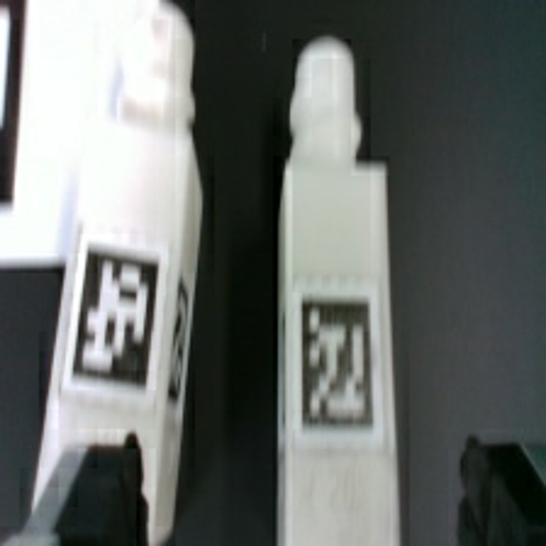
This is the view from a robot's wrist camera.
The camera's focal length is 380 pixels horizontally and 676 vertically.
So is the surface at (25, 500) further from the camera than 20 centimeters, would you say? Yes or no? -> No
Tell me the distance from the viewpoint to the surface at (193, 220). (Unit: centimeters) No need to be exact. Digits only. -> 13
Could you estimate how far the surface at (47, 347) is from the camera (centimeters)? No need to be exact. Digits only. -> 14
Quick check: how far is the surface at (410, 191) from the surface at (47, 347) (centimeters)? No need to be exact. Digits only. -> 14
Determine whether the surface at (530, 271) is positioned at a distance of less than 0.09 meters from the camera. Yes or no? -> No
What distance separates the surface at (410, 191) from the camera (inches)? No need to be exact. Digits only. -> 6
